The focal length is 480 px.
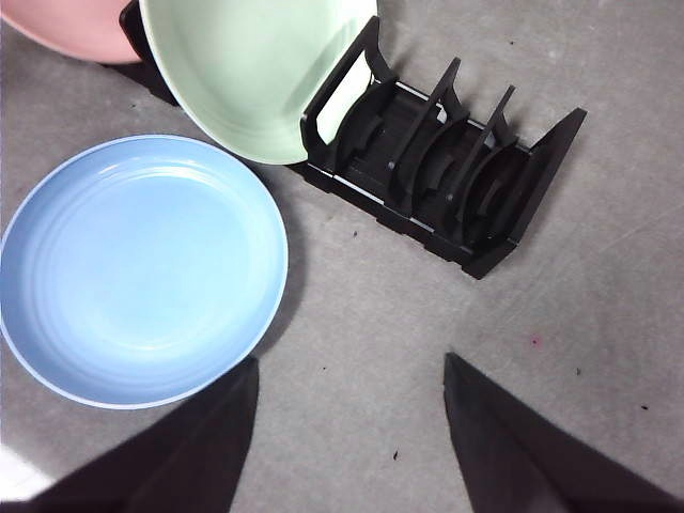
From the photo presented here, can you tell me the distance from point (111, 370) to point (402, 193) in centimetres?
23.8

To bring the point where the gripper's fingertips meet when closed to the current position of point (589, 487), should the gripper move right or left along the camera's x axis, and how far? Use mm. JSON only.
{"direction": "right", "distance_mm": 32}

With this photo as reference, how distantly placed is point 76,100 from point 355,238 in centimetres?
26.1

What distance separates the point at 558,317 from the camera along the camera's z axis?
0.367m

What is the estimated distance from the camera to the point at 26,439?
32.2cm

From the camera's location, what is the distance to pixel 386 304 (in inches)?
14.34

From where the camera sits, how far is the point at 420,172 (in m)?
0.374

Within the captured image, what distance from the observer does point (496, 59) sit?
17.29 inches

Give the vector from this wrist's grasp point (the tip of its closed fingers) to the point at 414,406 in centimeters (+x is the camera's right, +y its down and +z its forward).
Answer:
(4.4, 7.8, 21.9)

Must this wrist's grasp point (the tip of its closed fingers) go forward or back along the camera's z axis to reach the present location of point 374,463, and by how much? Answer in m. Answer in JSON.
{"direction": "forward", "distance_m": 0.206}

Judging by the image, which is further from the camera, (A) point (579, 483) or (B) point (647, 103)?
(B) point (647, 103)

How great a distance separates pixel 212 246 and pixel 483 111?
25.7 centimetres

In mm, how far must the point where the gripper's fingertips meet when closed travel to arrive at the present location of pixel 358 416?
231

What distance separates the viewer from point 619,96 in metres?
0.433

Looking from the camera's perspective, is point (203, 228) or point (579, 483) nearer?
point (579, 483)

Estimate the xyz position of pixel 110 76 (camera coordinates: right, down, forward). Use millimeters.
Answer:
(-205, -152, 413)

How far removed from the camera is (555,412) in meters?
0.345

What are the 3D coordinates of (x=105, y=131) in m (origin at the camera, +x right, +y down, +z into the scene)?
(-0.201, -0.101, 0.397)

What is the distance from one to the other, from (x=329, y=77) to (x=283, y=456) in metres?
0.264

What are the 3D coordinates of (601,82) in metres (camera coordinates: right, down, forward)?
(0.226, -0.155, 0.437)

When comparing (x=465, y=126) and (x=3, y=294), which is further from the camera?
(x=465, y=126)

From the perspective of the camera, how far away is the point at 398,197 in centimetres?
36.1

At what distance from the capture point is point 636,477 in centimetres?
7.0

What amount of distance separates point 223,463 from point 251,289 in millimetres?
263

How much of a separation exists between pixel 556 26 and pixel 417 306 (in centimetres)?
30.4

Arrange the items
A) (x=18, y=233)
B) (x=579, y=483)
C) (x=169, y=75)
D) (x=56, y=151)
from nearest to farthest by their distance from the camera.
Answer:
(x=579, y=483) → (x=169, y=75) → (x=18, y=233) → (x=56, y=151)

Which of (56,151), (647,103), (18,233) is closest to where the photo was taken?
(18,233)
